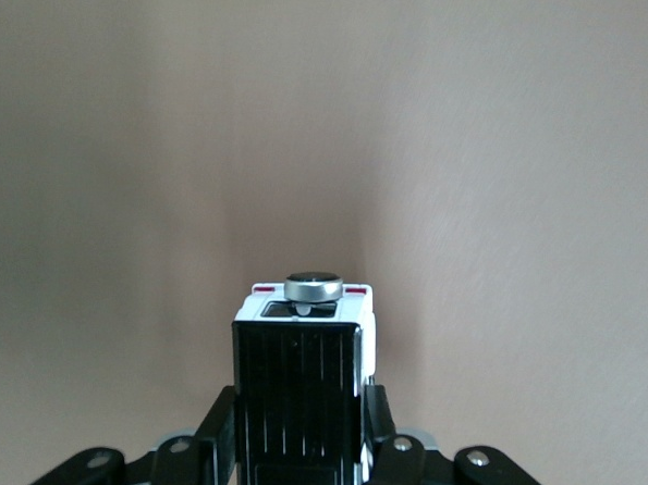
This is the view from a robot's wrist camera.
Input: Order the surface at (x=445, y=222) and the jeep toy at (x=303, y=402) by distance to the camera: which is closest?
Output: The jeep toy at (x=303, y=402)
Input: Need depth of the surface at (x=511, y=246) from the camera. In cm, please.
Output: 18.4cm
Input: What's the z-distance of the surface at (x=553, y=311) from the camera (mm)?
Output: 184mm
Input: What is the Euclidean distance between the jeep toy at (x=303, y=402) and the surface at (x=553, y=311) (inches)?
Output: 4.8in
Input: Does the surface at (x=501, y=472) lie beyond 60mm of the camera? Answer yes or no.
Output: Yes
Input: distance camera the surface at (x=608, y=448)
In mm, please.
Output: 187mm
